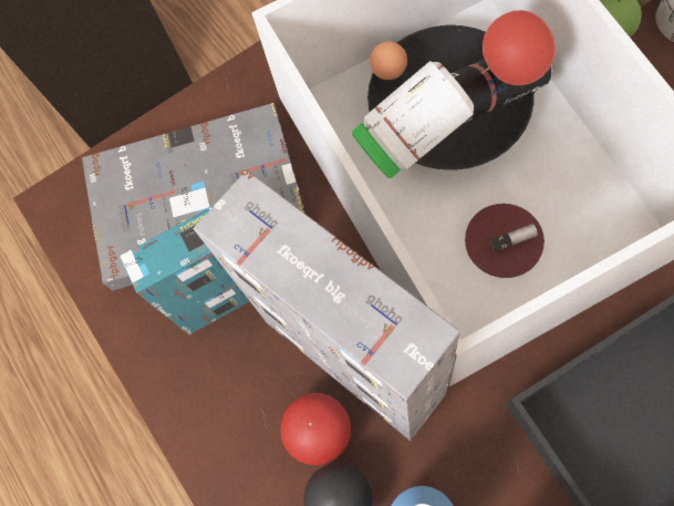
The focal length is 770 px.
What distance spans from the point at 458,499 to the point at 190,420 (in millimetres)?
288

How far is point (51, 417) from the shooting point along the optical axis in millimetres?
1693

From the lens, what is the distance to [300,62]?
2.866 feet

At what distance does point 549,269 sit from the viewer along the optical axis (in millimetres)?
830

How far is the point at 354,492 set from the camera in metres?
0.722

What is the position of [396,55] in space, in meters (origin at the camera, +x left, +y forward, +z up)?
(-0.067, 0.852, 0.220)

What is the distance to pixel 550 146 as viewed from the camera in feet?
2.874

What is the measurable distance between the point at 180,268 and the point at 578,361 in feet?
1.290

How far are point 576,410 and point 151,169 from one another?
0.534 metres

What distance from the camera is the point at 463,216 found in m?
0.859

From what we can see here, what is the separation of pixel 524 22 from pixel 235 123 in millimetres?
348

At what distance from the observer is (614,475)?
758 millimetres

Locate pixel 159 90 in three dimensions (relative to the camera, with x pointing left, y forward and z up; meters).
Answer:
(0.432, 1.872, 0.397)

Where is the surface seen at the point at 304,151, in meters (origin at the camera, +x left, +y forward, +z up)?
(0.038, 0.908, 0.121)

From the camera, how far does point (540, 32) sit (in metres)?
0.730

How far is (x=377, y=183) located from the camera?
34.74 inches

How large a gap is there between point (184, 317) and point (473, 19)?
1.649ft
